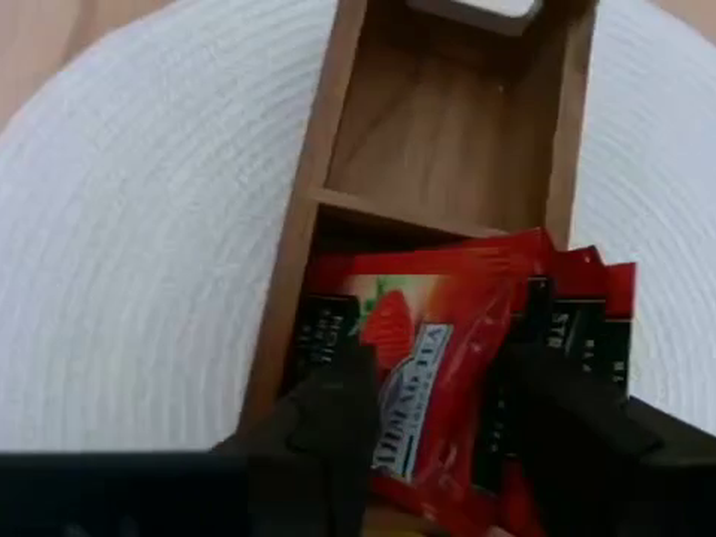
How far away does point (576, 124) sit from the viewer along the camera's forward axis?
136 millimetres

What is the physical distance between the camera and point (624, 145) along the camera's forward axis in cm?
19.3

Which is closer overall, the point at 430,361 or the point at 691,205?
the point at 430,361

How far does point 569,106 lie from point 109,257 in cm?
15.3

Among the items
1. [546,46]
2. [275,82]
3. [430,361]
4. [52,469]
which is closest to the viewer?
[52,469]

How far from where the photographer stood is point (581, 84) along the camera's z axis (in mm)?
137

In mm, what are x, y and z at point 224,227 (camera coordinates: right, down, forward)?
(-46, -14, 173)

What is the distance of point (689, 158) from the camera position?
0.195 meters

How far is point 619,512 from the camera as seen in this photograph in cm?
5.9

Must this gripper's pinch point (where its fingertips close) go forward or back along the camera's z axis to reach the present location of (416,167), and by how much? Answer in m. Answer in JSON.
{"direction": "forward", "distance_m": 0.062}

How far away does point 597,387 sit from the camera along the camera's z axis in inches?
2.98

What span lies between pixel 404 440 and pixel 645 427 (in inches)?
1.87

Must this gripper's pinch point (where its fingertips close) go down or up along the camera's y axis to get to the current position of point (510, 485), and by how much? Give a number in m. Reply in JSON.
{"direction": "down", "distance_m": 0.021}

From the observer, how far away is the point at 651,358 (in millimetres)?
180

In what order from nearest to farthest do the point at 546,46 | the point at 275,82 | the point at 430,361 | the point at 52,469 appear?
1. the point at 52,469
2. the point at 430,361
3. the point at 546,46
4. the point at 275,82

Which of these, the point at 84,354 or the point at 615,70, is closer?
the point at 84,354

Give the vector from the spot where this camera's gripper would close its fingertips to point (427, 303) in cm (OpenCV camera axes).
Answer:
(-0.2, -1.1, 0.3)

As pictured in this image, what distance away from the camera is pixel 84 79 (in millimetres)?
177

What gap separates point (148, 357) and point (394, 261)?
93 mm

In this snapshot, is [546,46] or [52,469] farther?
[546,46]

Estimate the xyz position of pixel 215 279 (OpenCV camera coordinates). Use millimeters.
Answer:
(-48, 4, 169)

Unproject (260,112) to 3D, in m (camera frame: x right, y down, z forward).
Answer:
(-0.035, -0.057, 0.180)

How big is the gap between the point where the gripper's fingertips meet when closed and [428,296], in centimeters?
1.3

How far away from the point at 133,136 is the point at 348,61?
0.279 feet

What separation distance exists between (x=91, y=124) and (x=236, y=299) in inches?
3.11

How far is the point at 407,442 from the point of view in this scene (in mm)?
97

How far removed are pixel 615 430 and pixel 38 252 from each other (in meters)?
0.175
